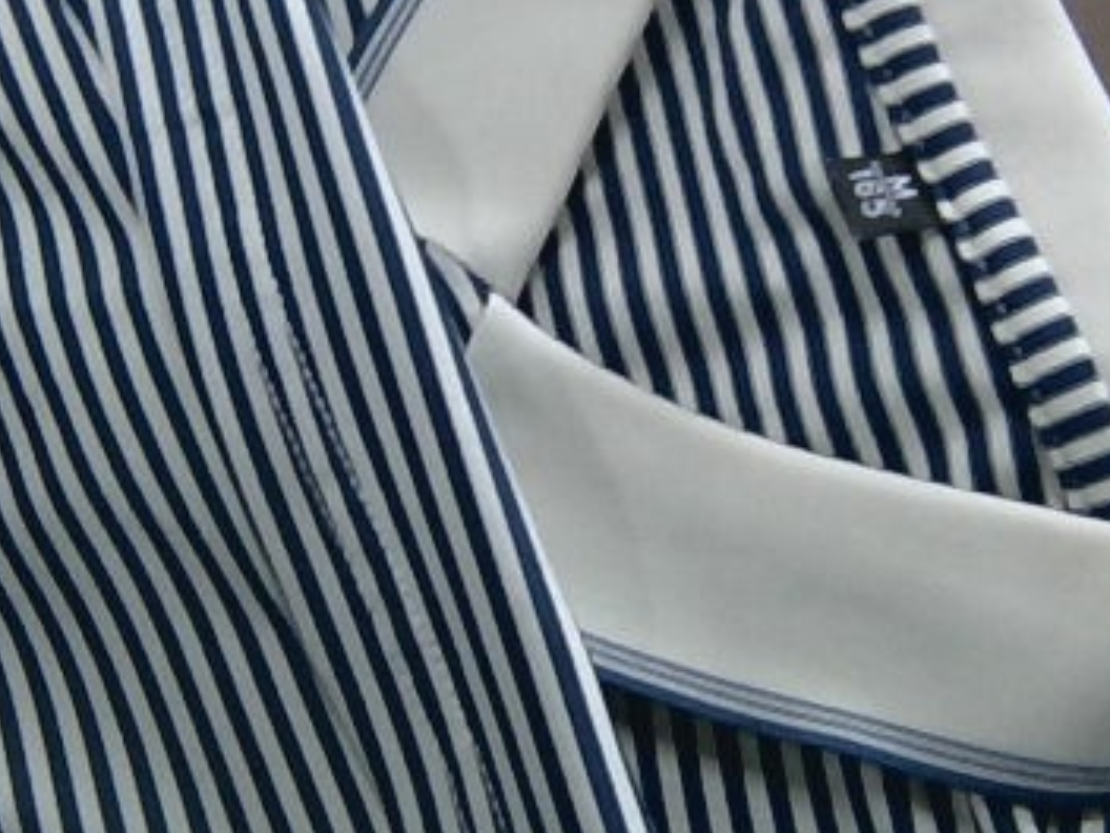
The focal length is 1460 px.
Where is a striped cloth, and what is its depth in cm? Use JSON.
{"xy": [102, 777], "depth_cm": 23.6}
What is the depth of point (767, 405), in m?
0.225
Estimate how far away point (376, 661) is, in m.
0.226
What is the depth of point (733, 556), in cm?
21.8
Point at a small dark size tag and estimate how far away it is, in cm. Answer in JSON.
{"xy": [881, 194], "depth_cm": 21.9}
